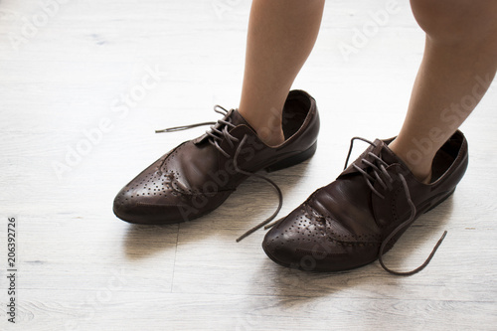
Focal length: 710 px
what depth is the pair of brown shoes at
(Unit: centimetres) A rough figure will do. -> 82 cm
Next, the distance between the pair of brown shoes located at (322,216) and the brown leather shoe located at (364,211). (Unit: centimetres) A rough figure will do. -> 5 cm
